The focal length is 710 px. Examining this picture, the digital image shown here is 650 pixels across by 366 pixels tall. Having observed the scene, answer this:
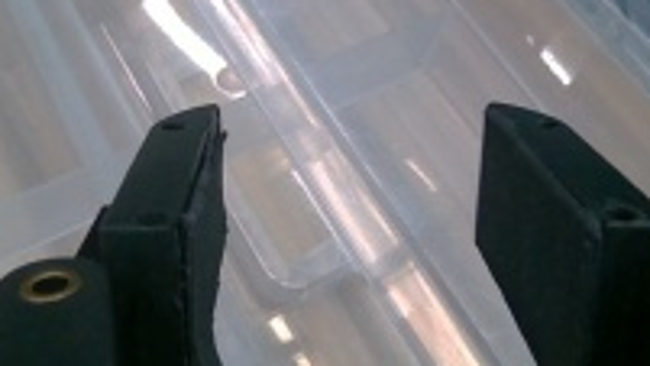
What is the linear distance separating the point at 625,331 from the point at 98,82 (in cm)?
26.5

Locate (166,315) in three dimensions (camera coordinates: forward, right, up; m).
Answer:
(0.073, -0.016, -0.013)

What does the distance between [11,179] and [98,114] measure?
4.4 cm

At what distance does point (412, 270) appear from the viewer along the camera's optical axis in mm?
288

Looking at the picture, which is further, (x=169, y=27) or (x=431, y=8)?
(x=431, y=8)

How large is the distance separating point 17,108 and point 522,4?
0.250 meters

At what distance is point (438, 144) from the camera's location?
0.315 meters

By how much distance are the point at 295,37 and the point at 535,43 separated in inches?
4.76

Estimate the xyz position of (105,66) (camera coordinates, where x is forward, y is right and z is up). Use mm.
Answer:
(303, -97, 52)

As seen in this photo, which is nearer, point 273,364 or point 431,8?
point 273,364

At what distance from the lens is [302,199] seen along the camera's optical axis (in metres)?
0.293

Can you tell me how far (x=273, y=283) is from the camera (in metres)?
0.277

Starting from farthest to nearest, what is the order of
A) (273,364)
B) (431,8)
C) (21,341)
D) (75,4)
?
1. (431,8)
2. (75,4)
3. (273,364)
4. (21,341)

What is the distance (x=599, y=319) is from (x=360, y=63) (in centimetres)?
26.1

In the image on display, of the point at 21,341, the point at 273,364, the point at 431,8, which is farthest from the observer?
the point at 431,8

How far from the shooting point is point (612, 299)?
0.074 meters

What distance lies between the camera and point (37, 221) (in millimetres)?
272

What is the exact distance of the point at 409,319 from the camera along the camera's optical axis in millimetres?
280

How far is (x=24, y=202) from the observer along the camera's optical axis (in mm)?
274

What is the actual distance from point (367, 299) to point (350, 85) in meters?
0.098

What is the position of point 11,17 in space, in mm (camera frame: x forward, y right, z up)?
(307, -143, 75)

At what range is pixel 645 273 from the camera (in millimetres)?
73

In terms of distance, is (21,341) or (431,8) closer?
(21,341)
